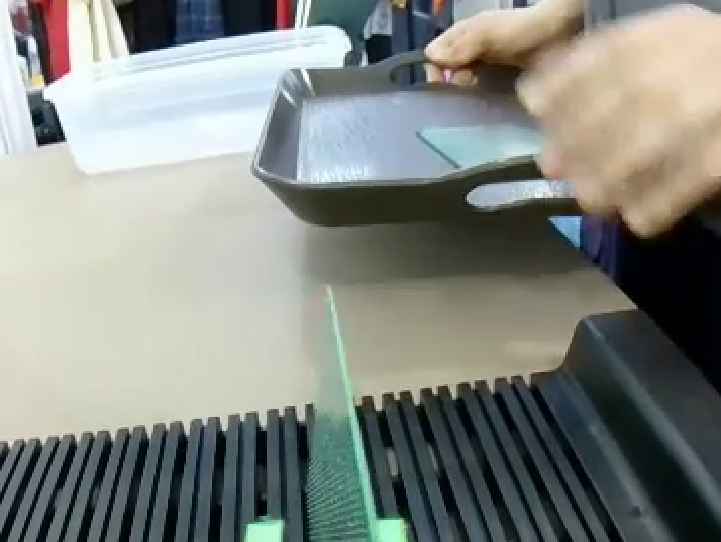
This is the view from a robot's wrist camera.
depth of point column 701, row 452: 8.2 inches.
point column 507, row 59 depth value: 25.6 inches.
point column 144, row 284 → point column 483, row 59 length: 14.8 inches.
